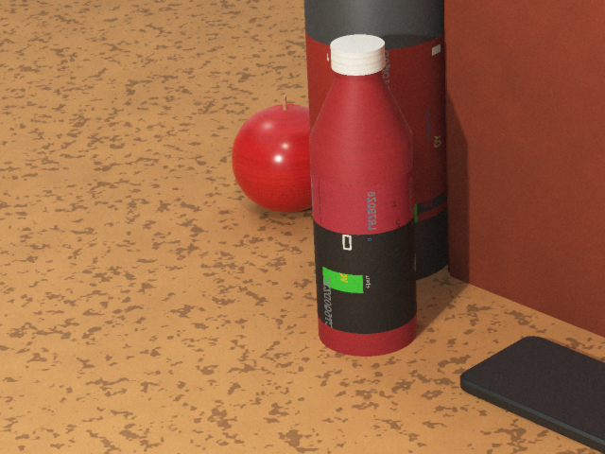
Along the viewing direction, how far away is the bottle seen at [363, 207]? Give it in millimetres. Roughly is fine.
1065 mm

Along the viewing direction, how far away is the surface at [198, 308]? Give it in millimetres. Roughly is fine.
1169 mm

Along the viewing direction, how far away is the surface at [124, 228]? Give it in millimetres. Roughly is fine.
1279 mm

